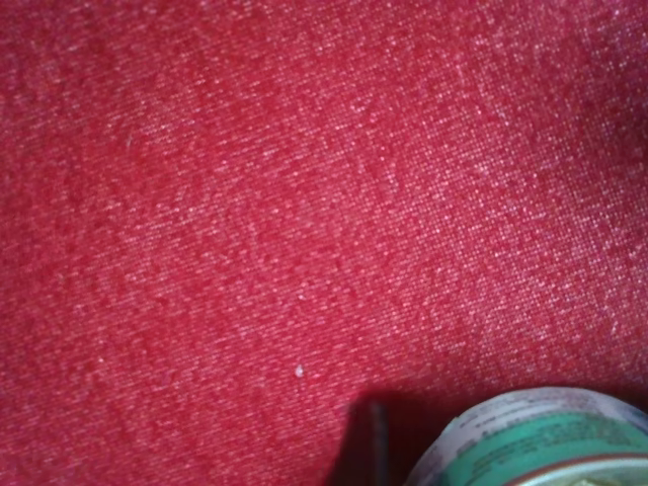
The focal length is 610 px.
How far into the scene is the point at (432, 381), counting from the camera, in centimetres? 11.7 cm from the camera.
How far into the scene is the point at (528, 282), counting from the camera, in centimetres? 11.4 cm from the camera.
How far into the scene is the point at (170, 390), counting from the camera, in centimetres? 12.0 cm from the camera.
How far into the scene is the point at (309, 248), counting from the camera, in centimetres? 11.5 cm from the camera.
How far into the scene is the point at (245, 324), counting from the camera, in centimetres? 11.8 cm from the camera.
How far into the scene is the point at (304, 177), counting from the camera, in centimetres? 11.3 cm from the camera.
